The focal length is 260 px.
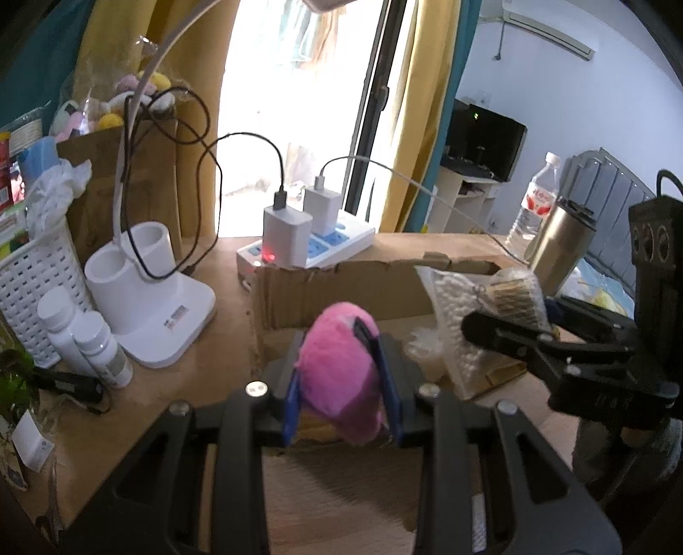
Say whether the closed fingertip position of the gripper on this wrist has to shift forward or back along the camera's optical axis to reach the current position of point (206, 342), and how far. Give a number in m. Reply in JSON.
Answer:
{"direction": "forward", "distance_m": 0.070}

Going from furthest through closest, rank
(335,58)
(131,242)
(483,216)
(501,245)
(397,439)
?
(483,216), (335,58), (501,245), (131,242), (397,439)

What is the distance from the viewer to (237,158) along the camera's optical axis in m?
1.62

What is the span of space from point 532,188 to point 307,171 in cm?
159.4

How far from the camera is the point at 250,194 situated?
187.3 cm

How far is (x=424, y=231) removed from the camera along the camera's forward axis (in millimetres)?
1230

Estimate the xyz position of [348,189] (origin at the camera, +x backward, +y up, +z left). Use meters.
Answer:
(-1.209, 0.416, -0.044)

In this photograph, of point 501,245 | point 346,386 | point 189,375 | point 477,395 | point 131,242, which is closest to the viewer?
point 346,386

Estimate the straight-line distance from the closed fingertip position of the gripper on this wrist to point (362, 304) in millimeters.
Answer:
105

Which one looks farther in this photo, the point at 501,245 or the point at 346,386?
the point at 501,245

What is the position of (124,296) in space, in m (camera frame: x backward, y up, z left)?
(-0.153, -0.016, 0.167)

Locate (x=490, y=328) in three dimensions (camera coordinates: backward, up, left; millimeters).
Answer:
(-119, -28, -80)

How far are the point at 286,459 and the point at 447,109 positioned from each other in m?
1.16

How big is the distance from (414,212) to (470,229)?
0.66 m

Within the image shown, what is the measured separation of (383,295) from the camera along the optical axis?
0.24 meters

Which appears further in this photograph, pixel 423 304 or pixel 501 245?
pixel 501 245

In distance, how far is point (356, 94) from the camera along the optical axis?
40.05 inches

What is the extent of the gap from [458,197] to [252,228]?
137.0 centimetres

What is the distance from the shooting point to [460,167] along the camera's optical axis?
1.20 meters

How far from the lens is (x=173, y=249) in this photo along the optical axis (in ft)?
0.86

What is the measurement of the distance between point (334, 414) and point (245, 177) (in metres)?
1.97

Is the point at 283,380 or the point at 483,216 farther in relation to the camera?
the point at 483,216

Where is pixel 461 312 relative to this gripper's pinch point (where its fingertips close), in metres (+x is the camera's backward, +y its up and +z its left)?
(-0.008, 0.014, -0.071)

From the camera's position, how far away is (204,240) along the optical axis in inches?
12.21

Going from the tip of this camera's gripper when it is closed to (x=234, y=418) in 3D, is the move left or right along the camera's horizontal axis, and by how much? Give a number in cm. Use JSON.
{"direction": "left", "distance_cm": 3.0}

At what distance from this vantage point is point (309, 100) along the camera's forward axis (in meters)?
1.27

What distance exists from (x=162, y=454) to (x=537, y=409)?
1.005 feet
